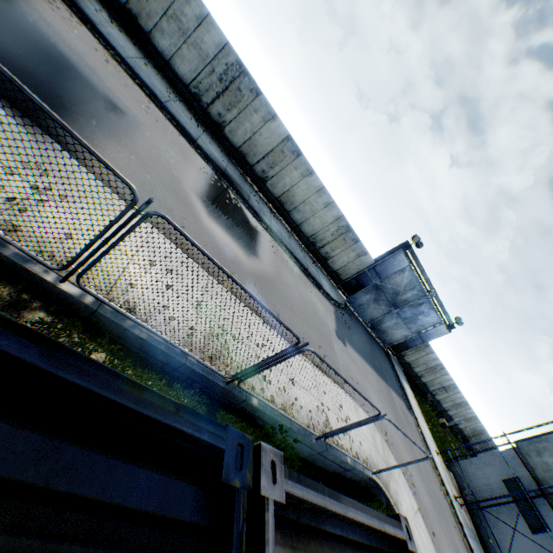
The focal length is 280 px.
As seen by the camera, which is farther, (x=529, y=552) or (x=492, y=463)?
(x=492, y=463)

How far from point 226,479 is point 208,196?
10.9 m

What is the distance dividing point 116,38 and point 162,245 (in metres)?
10.4

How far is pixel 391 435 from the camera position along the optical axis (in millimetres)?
14867

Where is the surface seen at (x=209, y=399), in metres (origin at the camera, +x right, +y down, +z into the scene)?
(-1.50, 2.73, 6.19)

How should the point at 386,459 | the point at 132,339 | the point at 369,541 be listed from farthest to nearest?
the point at 386,459, the point at 132,339, the point at 369,541

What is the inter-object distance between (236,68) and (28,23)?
848 centimetres

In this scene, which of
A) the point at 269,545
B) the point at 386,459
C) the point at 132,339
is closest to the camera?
the point at 269,545

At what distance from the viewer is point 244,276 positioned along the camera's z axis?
402 inches

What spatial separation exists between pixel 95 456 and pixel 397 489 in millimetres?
13987

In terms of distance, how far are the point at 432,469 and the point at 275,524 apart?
22265mm

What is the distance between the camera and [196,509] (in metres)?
1.39

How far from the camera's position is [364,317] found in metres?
24.4

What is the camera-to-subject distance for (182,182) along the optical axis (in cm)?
998

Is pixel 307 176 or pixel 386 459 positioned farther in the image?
pixel 307 176

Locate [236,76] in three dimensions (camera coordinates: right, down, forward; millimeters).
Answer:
(-1950, -9891, 13777)

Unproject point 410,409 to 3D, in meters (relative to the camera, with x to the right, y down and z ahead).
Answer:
(10.68, 10.51, 22.08)

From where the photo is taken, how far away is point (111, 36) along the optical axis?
11.0 metres

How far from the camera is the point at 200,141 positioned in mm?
13210

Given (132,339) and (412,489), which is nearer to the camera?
(132,339)

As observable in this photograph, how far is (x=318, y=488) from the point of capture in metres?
2.09

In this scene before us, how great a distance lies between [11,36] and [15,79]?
6455 mm

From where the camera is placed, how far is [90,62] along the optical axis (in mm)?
9032
